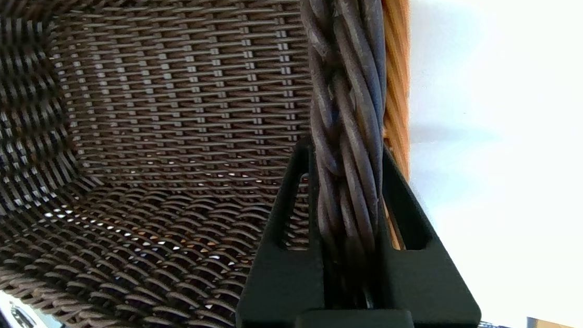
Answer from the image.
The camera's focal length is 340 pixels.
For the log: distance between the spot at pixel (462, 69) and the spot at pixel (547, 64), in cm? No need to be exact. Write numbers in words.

Six centimetres

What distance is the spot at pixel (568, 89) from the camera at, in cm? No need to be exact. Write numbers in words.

Twenty-four centimetres

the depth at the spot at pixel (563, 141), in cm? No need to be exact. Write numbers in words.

Twenty-five centimetres

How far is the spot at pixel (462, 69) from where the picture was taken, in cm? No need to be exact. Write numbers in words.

Twenty-seven centimetres

